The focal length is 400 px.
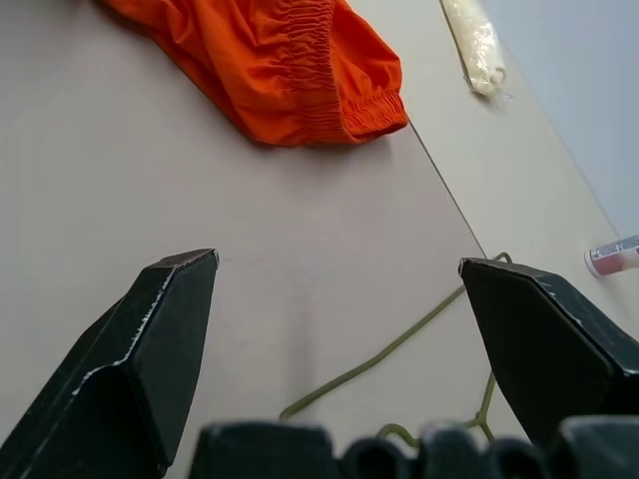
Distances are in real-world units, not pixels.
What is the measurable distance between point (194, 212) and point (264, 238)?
40mm

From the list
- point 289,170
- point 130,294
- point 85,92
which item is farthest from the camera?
point 289,170

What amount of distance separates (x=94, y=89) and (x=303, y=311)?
0.155m

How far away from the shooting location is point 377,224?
11.10 inches

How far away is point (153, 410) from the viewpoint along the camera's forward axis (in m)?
0.061

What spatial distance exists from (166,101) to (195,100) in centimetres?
1.8

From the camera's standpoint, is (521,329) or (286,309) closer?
(521,329)

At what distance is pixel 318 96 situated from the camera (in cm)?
22.6

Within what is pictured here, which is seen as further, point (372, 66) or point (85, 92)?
point (372, 66)

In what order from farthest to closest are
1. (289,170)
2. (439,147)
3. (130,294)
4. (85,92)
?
(439,147) → (289,170) → (85,92) → (130,294)

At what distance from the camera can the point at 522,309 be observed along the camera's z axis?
2.95 inches

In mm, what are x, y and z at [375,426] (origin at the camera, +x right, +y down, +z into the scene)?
(34, 103, 213)

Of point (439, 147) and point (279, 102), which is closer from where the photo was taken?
point (279, 102)

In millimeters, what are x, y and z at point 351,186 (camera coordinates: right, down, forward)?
(27, -36, 282)

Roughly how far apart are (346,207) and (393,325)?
84mm

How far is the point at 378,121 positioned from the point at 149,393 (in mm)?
267

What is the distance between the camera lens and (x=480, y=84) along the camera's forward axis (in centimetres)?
47.2

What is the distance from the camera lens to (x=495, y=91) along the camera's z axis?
0.484m

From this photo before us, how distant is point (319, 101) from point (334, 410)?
170 mm

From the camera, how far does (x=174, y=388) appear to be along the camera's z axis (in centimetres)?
7.0

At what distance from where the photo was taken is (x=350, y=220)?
0.874 feet

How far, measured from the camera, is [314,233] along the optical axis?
242mm

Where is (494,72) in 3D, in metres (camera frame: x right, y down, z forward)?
(0.218, -0.199, 0.472)
